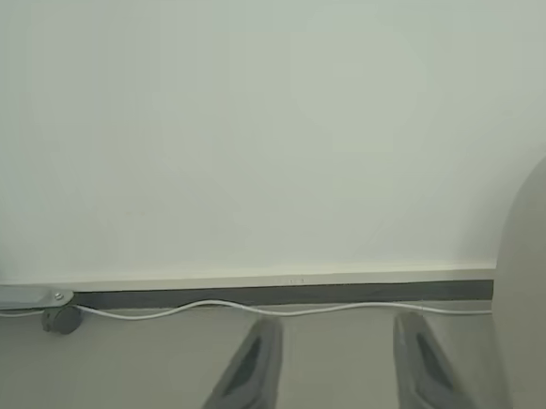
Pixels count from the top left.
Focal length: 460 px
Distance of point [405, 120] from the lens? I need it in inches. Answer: 24.9
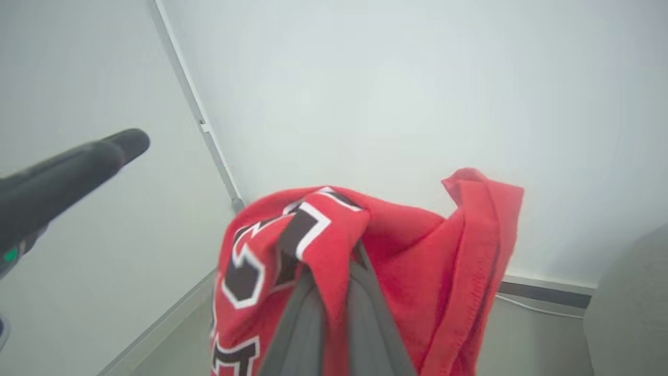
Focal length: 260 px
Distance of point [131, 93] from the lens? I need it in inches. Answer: 22.7
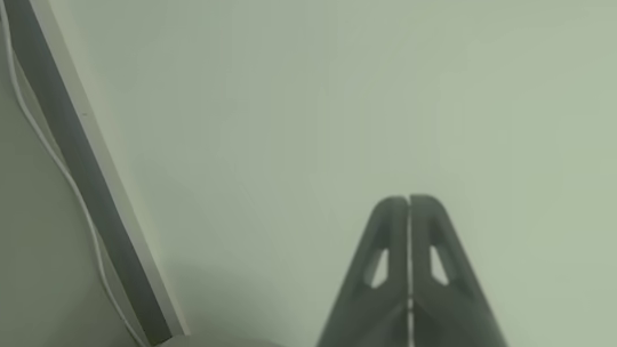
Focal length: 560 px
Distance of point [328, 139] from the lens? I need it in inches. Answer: 28.4
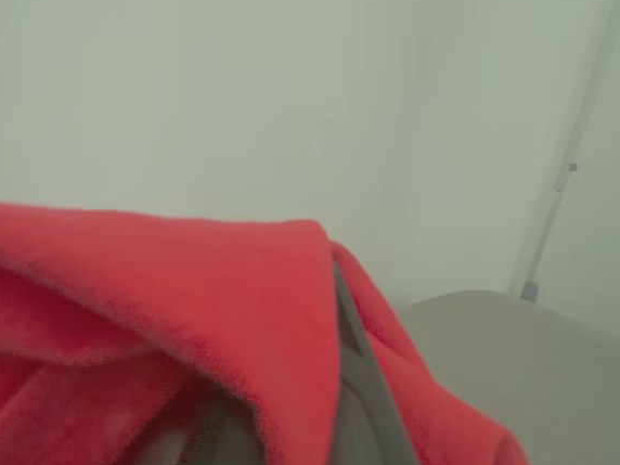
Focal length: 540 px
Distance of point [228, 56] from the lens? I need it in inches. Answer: 21.5
